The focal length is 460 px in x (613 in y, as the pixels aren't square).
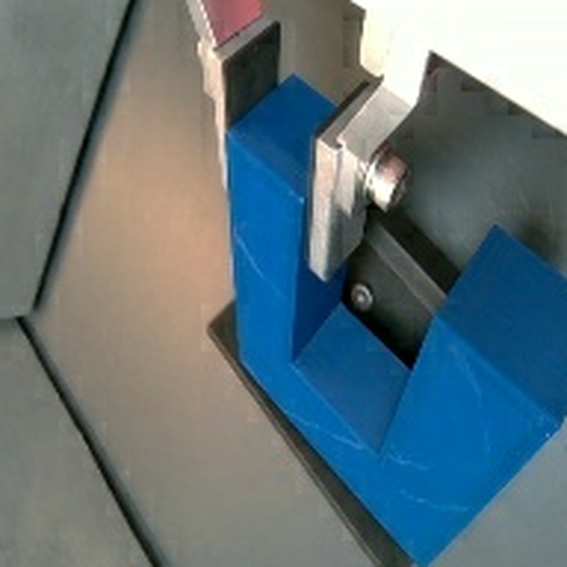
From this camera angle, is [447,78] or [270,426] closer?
[447,78]

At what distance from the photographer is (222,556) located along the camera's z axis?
0.904 feet

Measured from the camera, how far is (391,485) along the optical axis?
15.8cm

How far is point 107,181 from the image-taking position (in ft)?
0.987

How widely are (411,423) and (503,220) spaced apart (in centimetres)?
9.4

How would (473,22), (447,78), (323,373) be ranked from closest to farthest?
(473,22) → (323,373) → (447,78)

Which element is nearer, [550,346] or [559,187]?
[550,346]

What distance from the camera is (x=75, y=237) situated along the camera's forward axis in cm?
32.0

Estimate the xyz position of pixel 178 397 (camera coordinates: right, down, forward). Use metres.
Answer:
(-0.066, 0.053, 0.283)

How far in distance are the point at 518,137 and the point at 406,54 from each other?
0.112 m

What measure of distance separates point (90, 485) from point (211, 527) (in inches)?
3.83

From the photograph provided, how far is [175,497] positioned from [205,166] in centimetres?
15.8

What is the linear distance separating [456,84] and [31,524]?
0.323m

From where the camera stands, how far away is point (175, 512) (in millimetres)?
292

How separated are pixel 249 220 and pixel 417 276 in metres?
0.060

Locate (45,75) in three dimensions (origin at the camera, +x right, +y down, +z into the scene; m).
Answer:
(-0.147, -0.097, 0.280)

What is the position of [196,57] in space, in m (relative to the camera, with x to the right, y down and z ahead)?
(-0.049, -0.095, 0.259)

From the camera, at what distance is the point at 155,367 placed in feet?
0.956

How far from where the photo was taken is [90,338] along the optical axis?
12.64 inches

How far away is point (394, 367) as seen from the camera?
0.175 metres

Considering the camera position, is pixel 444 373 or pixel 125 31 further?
pixel 125 31

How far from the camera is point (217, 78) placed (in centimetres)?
12.8

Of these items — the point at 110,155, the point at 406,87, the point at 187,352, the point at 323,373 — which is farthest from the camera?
the point at 110,155
